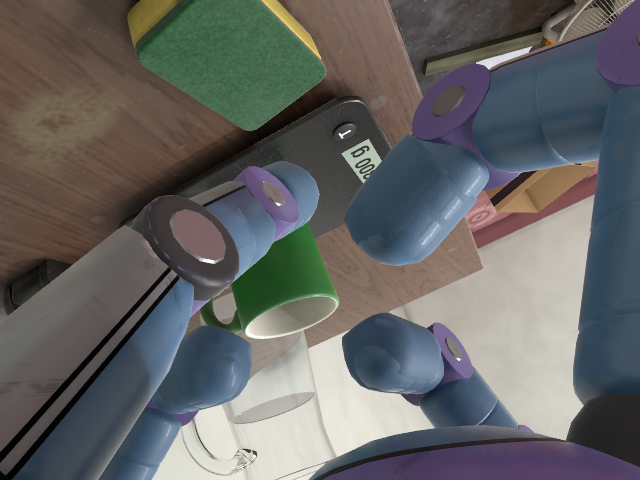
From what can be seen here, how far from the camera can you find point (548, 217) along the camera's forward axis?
2851 mm

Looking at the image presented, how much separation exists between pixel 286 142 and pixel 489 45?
1.435 m

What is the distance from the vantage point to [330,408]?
3.862 feet

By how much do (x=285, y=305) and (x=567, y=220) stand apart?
2727mm

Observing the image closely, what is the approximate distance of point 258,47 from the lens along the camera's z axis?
0.275 m

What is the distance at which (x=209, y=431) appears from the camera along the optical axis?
71.1 centimetres

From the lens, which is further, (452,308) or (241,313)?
(452,308)

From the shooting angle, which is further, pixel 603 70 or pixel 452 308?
pixel 452 308

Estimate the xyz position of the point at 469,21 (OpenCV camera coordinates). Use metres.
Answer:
(0.433, -0.632, 1.505)

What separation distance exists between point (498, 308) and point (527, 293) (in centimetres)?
16.9

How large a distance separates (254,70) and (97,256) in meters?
0.224

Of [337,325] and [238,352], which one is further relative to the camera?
[337,325]

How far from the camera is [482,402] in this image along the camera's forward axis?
0.515 ft

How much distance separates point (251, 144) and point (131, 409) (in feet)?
1.102

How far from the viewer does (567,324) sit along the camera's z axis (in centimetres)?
265.1

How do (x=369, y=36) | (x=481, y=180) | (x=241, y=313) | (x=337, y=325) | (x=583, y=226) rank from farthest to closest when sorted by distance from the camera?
1. (x=583, y=226)
2. (x=337, y=325)
3. (x=241, y=313)
4. (x=369, y=36)
5. (x=481, y=180)

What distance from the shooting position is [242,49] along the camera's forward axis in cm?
27.3

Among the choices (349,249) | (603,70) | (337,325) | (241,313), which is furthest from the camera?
(337,325)

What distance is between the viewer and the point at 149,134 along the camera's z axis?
34.9 cm

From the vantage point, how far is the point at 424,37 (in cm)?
150.1

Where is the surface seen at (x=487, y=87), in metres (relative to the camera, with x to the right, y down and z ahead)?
(0.033, -0.030, 0.102)

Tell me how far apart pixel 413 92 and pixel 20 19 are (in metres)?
0.264

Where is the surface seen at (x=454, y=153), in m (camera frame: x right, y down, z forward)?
(0.027, -0.018, 0.106)
